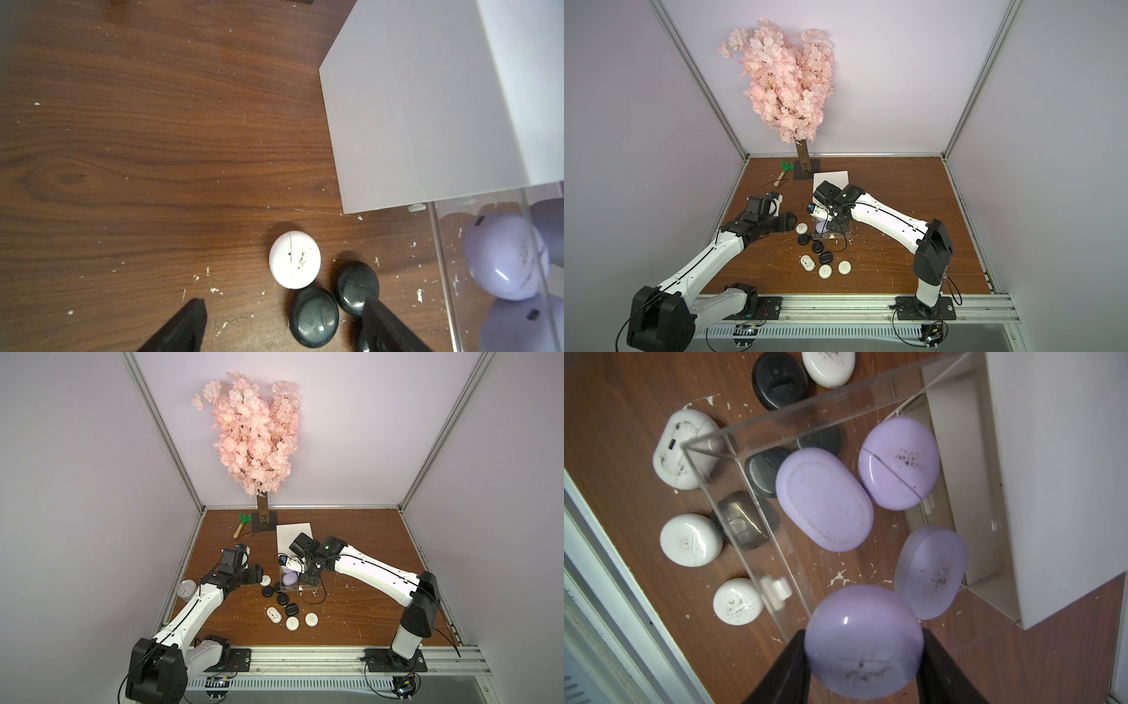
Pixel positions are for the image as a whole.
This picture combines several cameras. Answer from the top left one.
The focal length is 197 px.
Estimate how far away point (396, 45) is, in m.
0.137
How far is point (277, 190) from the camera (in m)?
0.205
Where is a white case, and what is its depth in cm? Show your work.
Position in the image: (294, 258)
Endpoints: (268, 260), (321, 260)
Apparent size = 321 - 268 = 53 px
Actual size ~ 4.9 cm
Depth = focal length * actual size / apparent size = 197 * 4.9 / 53 = 18.2 cm
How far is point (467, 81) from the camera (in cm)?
10.1
